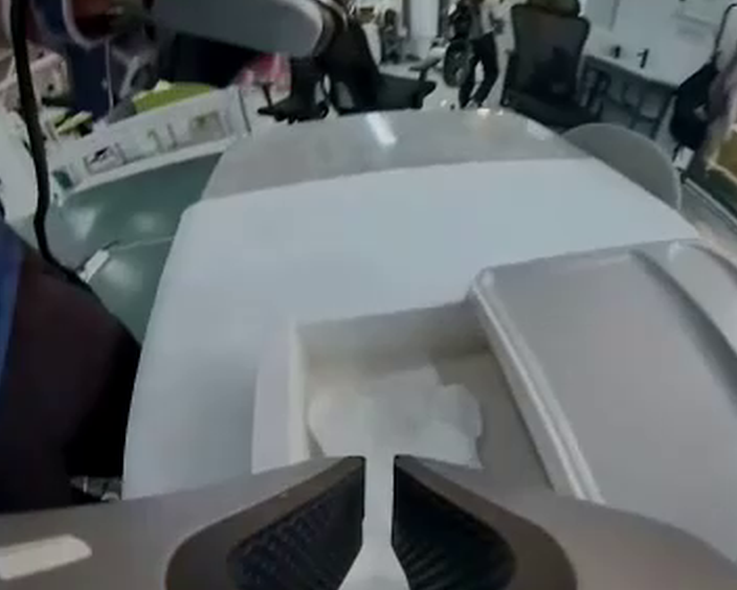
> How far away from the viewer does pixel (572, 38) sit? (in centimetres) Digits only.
140.1
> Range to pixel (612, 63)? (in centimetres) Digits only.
171.7
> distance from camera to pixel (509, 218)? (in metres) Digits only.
0.333
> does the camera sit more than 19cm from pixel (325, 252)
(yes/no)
yes
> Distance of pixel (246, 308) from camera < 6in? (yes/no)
no
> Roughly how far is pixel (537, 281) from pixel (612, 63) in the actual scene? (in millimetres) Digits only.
2943
